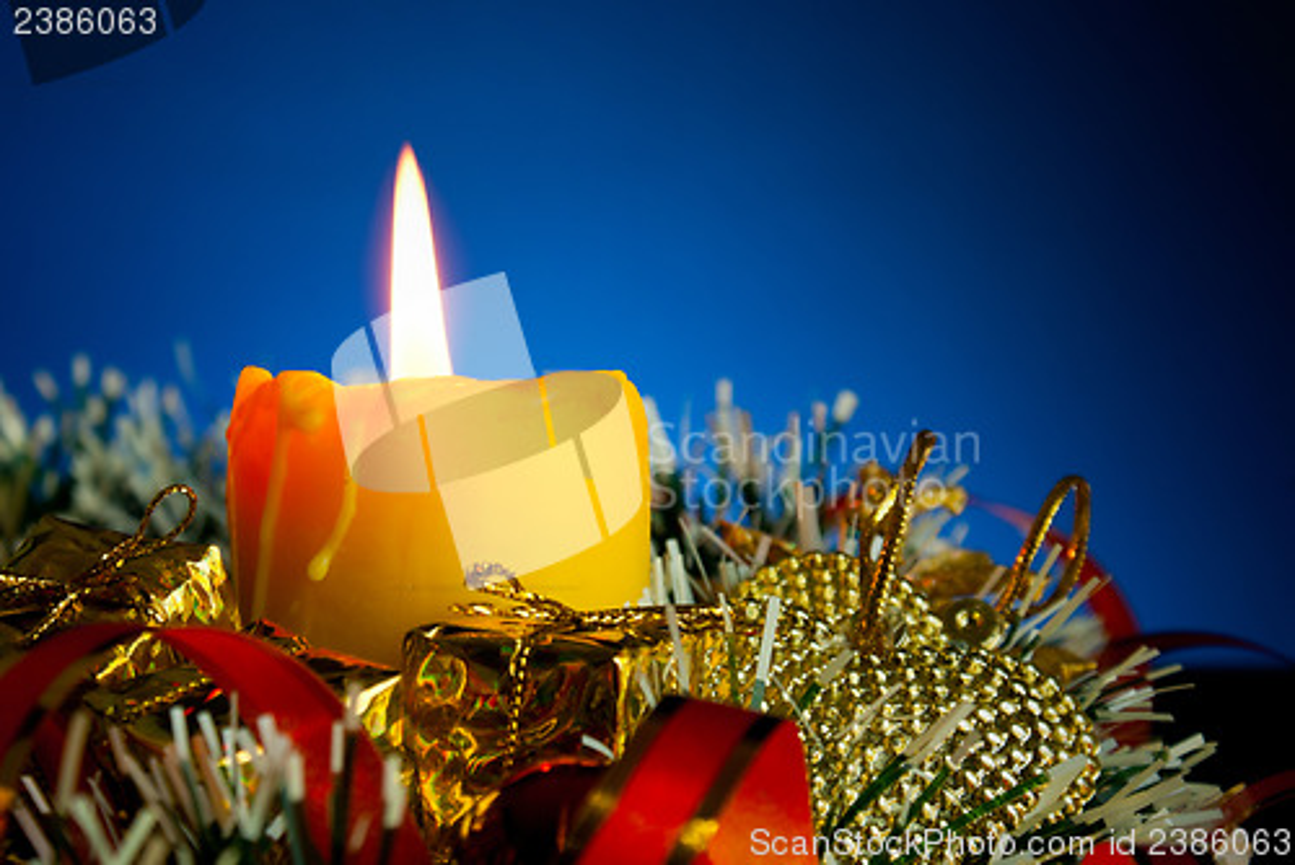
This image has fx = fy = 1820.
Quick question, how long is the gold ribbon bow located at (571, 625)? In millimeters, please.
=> Best guess, 35 mm.
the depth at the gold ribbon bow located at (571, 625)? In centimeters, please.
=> 21.9 cm or so.
